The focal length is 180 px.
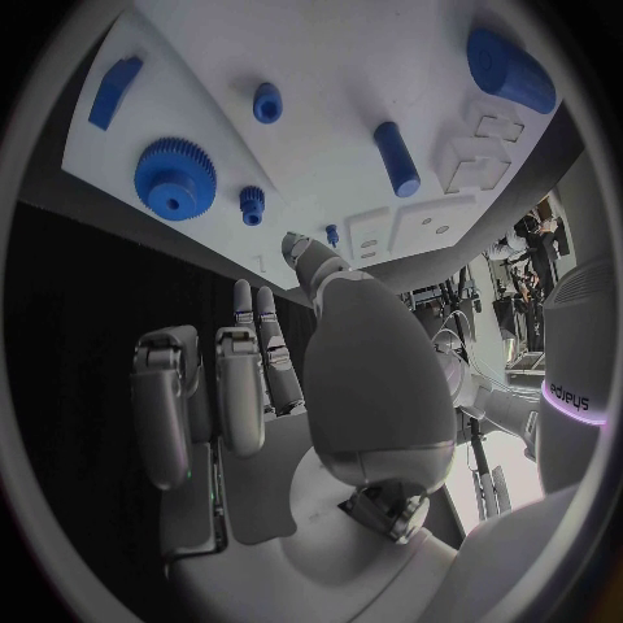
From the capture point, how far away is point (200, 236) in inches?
6.22

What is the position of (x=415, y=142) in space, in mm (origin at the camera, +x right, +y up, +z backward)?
(83, 103, -94)

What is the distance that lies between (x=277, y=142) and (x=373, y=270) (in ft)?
1.110

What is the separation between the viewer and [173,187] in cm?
8.0

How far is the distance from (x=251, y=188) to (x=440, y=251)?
39.8 centimetres

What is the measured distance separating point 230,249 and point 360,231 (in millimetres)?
157

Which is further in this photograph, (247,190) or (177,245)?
(177,245)

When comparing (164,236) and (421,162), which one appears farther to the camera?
(164,236)

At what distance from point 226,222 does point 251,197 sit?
0.152ft

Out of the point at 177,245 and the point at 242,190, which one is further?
the point at 177,245

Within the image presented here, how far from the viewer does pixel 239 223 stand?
159 millimetres

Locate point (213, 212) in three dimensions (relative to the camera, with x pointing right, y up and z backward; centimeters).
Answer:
(-8.3, 7.0, -13.5)

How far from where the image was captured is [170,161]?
0.071 meters

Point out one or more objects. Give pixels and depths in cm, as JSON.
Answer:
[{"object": "smaller gear", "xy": [253, 201], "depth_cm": 12.2}, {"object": "short peg", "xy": [396, 160], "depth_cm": 7.4}]

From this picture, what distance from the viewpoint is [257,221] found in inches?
5.20

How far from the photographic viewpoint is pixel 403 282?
1.647 ft

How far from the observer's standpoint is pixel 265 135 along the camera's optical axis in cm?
7.6

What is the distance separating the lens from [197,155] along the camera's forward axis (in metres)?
0.080
